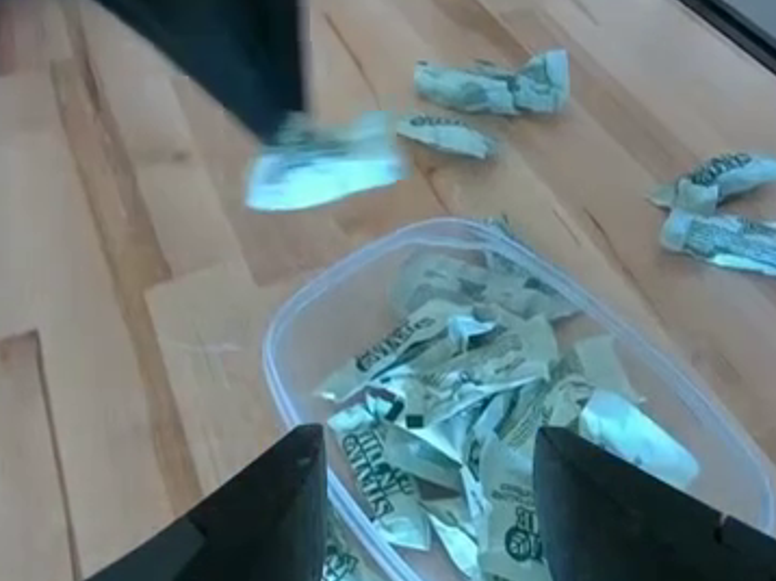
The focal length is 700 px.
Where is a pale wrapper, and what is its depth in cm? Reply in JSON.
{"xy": [618, 428], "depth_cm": 18.7}
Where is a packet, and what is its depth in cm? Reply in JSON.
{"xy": [740, 243], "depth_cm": 27.0}
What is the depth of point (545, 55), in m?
0.327
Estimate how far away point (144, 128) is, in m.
0.347
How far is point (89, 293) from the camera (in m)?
0.290
